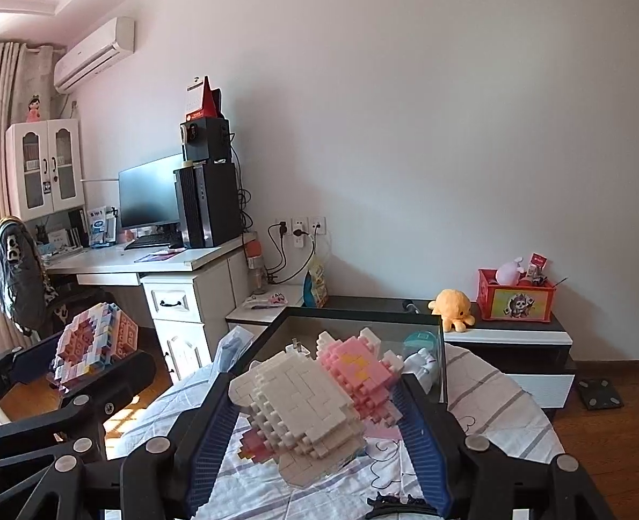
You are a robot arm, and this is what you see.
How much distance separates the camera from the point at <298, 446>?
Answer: 0.3 ft
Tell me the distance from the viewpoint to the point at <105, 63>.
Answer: 5.3 ft
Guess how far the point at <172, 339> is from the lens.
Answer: 4.3 ft
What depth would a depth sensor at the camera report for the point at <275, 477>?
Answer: 0.9 ft
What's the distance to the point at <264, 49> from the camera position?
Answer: 4.7 ft
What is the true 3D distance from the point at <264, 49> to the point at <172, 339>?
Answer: 4.8 ft
